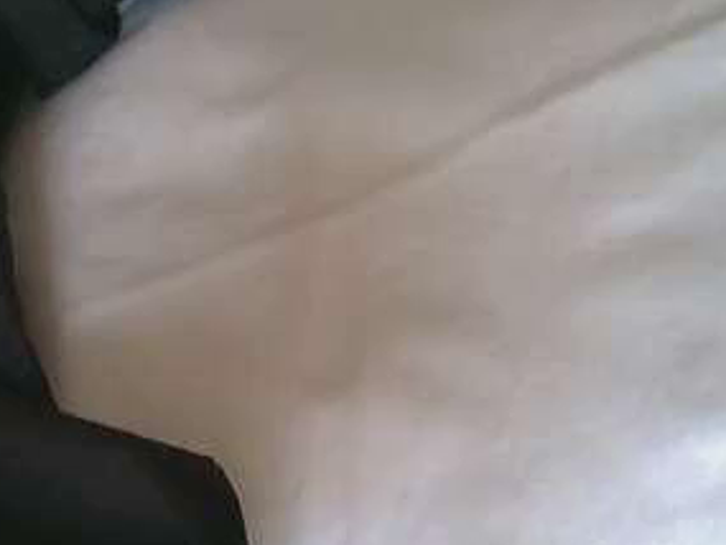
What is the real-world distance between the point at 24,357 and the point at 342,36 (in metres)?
0.146

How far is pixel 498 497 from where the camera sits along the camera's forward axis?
232 mm

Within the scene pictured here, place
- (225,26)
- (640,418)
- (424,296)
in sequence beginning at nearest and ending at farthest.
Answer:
(640,418) < (424,296) < (225,26)

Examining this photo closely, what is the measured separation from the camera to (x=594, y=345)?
246 millimetres

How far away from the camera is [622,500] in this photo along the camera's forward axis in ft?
0.732

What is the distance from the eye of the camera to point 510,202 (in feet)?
0.909

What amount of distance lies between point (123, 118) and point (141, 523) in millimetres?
167

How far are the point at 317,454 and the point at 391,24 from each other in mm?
147

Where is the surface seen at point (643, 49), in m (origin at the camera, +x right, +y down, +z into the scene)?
(0.072, -0.057, 0.288)

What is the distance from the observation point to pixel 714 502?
0.217 m

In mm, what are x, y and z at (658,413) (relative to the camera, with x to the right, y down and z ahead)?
(64, 32, 231)

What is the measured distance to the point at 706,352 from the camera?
0.235m

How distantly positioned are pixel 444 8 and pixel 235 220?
9.1 centimetres

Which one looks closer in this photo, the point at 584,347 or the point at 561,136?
the point at 584,347

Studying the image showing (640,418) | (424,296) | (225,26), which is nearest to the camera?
(640,418)

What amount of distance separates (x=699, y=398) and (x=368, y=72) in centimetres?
14.8

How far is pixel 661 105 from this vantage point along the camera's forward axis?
27.6 centimetres

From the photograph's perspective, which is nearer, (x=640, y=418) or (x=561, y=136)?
(x=640, y=418)

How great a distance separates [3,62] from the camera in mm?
371

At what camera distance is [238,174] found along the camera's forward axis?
1.046ft

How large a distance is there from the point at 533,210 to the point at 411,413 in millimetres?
63

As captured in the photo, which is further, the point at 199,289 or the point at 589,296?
the point at 199,289

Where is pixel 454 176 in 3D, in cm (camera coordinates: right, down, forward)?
(2.4, -2.5, 28.9)
